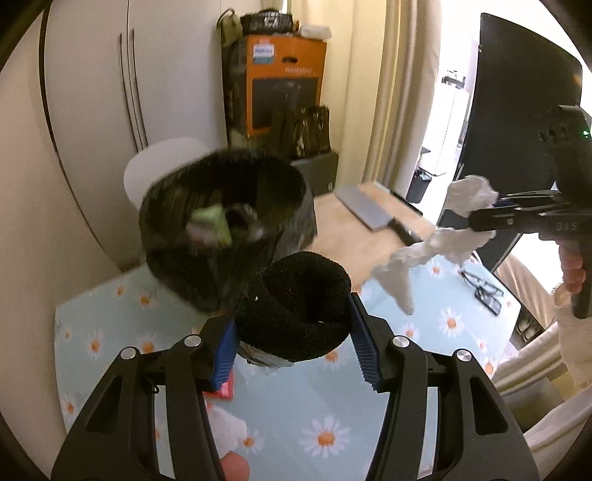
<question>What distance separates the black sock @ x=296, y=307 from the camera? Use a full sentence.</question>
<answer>From where the picture was taken, the black sock @ x=296, y=307 is about 4.2 inches away.</answer>
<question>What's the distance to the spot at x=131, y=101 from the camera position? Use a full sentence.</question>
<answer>In camera coordinates, the spot at x=131, y=101 has a depth of 29.5 inches.</answer>
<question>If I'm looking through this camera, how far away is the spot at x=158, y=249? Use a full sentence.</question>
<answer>The camera sees the spot at x=158, y=249 at a depth of 8.0 inches.</answer>
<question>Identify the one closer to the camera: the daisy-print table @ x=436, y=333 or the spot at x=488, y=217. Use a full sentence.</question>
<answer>Comparing the daisy-print table @ x=436, y=333 with the spot at x=488, y=217, the nearer to the camera is the spot at x=488, y=217.</answer>
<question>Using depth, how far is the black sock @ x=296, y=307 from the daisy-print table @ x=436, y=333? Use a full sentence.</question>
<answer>Between the black sock @ x=296, y=307 and the daisy-print table @ x=436, y=333, the distance is 14.3 inches.</answer>
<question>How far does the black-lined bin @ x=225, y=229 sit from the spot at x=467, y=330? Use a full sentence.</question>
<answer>In the real scene, the spot at x=467, y=330 and the black-lined bin @ x=225, y=229 are separated by 20.4 inches, point to point.</answer>
